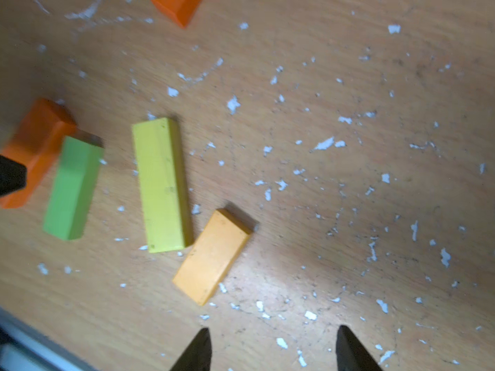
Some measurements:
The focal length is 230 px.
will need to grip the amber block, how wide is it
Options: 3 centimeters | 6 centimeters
3 centimeters
